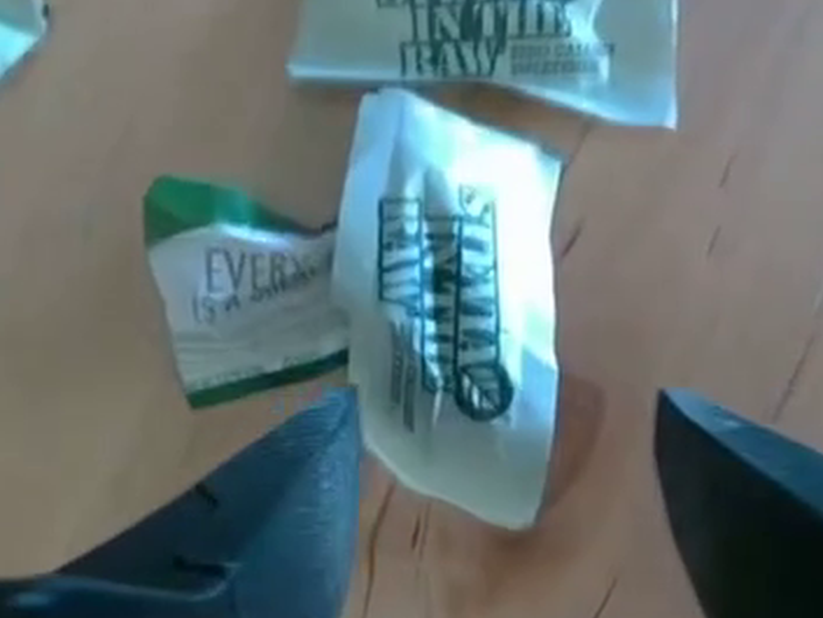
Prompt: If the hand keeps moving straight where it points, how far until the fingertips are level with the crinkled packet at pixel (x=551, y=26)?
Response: 0.033 m

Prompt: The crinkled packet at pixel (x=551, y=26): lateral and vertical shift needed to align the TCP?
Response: 0.007 m to the right / 0.053 m up

